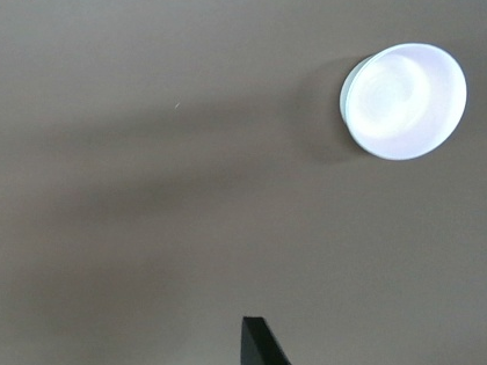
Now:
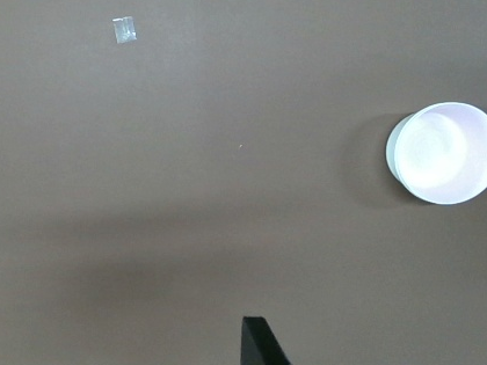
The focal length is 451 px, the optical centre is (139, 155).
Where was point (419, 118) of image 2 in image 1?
[377, 61]
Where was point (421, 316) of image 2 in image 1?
[371, 269]
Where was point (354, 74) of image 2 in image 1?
[304, 13]
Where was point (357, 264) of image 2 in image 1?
[306, 221]
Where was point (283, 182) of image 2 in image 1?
[225, 139]
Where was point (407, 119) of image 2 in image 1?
[364, 63]
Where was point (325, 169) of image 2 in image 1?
[271, 123]
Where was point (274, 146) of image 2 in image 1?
[213, 100]
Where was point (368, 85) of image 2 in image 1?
[320, 25]
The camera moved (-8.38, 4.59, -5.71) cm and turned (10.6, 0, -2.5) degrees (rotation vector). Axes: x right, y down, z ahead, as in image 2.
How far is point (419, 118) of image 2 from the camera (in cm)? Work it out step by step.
Same point in image 1: (377, 61)
Lens distortion: small
With the camera's turn undone = (377, 61) rotated by (-10.6, 0, 2.5) degrees = (375, 156)
Parallax in x = 375 - 419 = -44 px
Pixels from centre = 375 - 139 = 236 px
Depth = (focal length · move right - pixels from centre · move ahead) / parallax = (451 · (-8.38) - 236 · (-5.71)) / (-44) = (-3779.38 - (-1347.56)) / (-44) = -2431.82 / (-44) = 55.3 cm
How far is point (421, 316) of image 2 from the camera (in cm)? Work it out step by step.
Same point in image 1: (371, 269)
Lens distortion: small
With the camera's turn undone = (371, 269) rotated by (-10.6, 0, 2.5) degrees = (380, 374)
Parallax in y = 374 - 316 = 58 px
Pixels from centre = 374 - 155 = 219 px
Depth = (focal length · move down - pixels from centre · move ahead) / parallax = (451 · 4.59 - 219 · (-5.71)) / 58 = (2070.09 - (-1250.49)) / 58 = 3320.58 / 58 = 57.3 cm
